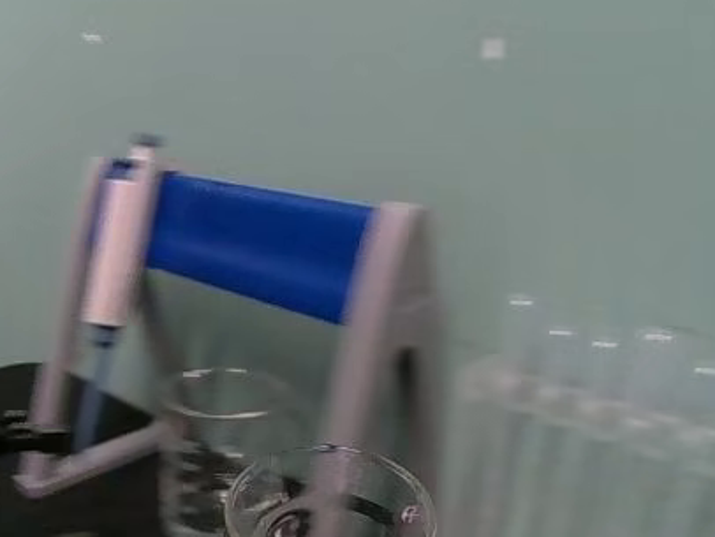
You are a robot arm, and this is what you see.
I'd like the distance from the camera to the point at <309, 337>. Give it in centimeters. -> I'd say 56.0 centimeters.
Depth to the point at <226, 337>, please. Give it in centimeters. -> About 62.3 centimeters.
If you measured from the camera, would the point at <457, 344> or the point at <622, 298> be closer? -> Going with the point at <622, 298>.
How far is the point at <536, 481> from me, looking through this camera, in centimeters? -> Looks like 44.6 centimeters.
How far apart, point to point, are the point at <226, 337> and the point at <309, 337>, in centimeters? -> roughly 10.2 centimeters
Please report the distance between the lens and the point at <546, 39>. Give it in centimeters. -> Maybe 41.2 centimeters.
